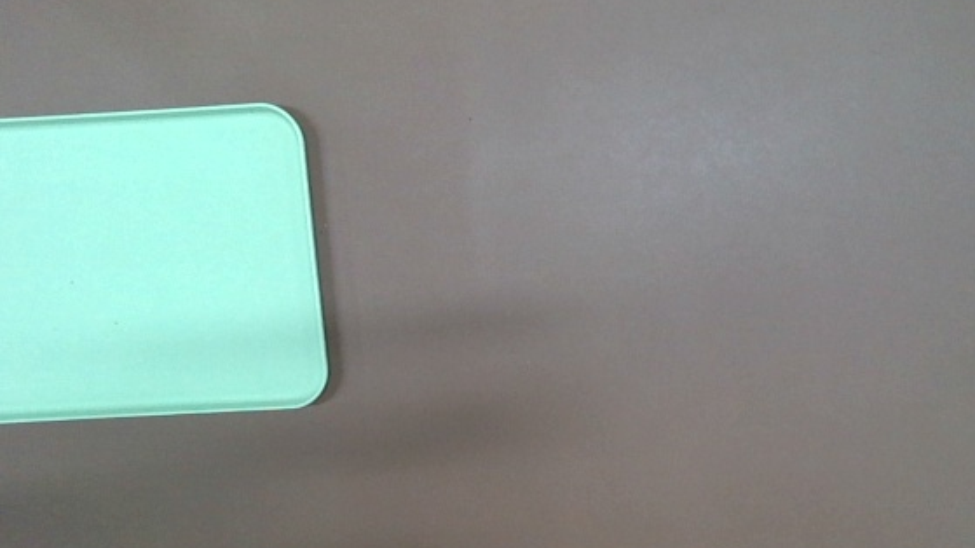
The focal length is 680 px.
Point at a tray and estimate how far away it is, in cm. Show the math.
Position in the image: (161, 294)
Edges: (149, 113), (165, 413)
Size in the image = √((165 − 149)² + (413 − 113)²) = 300 px
Real size ≈ 26.6 cm
Depth = focal length × real size ÷ size in the image = 680 × 26.6 ÷ 300 = 60.3 cm
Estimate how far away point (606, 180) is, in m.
0.583
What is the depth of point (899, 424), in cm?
60.8
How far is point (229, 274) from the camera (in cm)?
59.5
